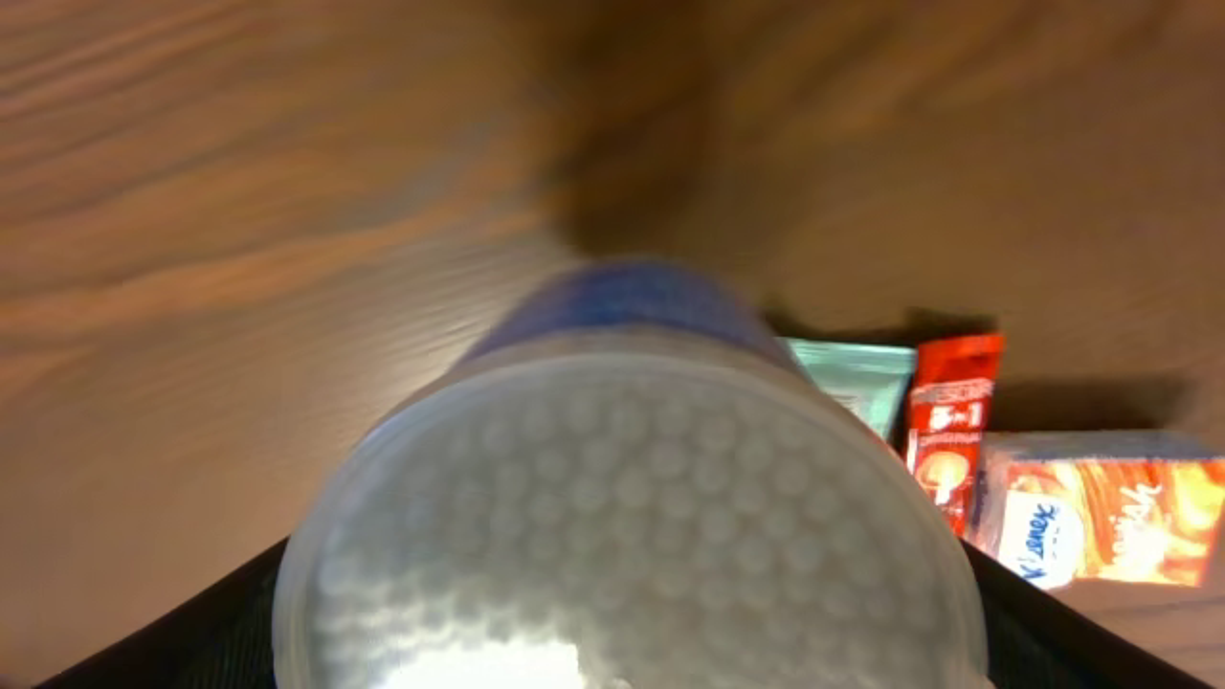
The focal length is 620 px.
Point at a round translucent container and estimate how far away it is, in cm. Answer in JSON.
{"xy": [619, 517], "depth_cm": 6.6}
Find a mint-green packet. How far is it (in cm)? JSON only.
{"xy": [862, 374], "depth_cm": 21.4}
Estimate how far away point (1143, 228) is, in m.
0.199
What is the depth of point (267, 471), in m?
0.230
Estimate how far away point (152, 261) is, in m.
0.203
